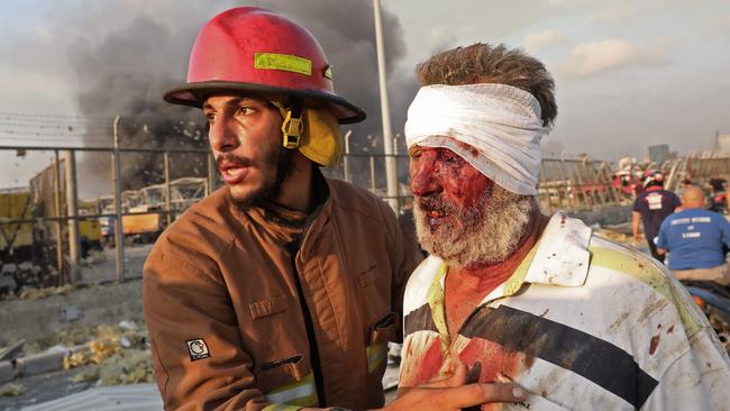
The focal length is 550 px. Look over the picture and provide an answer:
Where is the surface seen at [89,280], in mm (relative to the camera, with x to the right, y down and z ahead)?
(-4483, 1214, 9016)

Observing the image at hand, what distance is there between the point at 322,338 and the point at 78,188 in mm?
7894

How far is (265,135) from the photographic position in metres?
2.25

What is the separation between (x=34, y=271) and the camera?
31.4 feet

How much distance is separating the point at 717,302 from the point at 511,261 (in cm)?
410

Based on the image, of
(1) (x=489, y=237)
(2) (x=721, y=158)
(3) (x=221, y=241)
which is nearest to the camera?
(1) (x=489, y=237)

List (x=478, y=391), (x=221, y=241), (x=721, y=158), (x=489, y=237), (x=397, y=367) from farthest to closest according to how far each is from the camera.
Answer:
(x=721, y=158) → (x=397, y=367) → (x=221, y=241) → (x=489, y=237) → (x=478, y=391)

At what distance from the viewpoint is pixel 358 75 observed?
173 ft

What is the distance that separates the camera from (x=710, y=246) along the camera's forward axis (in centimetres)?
650

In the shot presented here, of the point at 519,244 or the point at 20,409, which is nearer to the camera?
the point at 519,244

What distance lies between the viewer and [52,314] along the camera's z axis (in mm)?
7750

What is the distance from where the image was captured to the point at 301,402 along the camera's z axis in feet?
6.70

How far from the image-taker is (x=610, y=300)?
54.8 inches

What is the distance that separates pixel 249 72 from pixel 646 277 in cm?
166

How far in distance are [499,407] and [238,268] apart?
1.07 meters

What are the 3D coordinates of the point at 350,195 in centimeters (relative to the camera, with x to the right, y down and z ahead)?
(-7, -5, 269)

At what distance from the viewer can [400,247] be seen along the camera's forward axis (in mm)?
2760

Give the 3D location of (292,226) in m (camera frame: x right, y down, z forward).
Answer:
(-0.30, 0.09, 2.31)

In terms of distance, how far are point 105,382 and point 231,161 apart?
177 inches

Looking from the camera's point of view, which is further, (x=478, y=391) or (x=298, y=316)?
(x=298, y=316)

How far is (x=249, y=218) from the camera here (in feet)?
7.36

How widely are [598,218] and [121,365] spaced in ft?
63.1

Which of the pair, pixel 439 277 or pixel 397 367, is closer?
pixel 439 277
